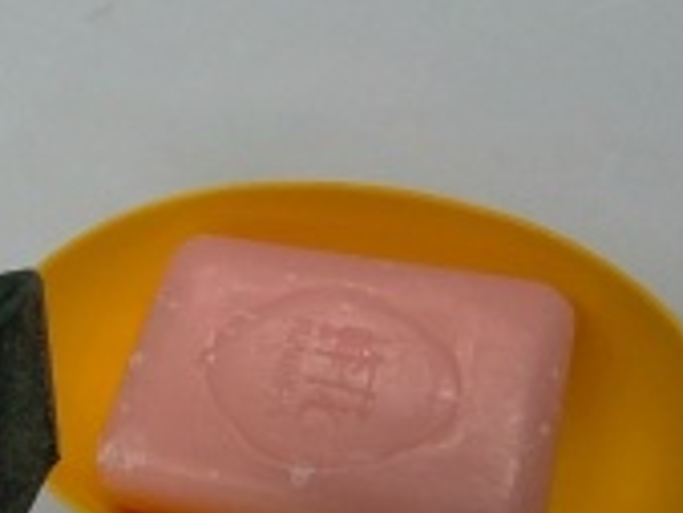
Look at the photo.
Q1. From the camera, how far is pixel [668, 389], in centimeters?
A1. Approximately 15 cm.

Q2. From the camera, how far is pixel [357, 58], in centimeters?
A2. Approximately 26 cm.

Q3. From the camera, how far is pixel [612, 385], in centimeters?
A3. Approximately 15 cm.

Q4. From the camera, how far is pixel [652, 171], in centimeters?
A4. Approximately 23 cm.

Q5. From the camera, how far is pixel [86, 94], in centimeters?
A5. Approximately 27 cm.

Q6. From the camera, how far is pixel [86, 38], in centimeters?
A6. Approximately 28 cm.

